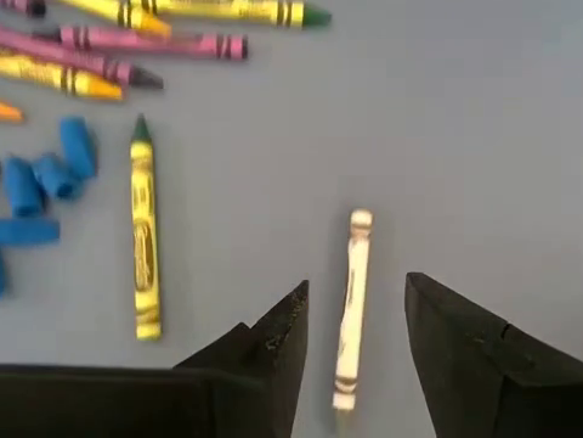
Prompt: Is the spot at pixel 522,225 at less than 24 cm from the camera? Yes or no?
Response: Yes.

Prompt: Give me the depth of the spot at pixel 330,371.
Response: 15.5 cm.

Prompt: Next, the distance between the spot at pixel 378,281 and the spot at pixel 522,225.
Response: 7.2 cm.

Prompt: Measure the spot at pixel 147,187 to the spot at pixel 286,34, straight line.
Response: 9.5 cm.

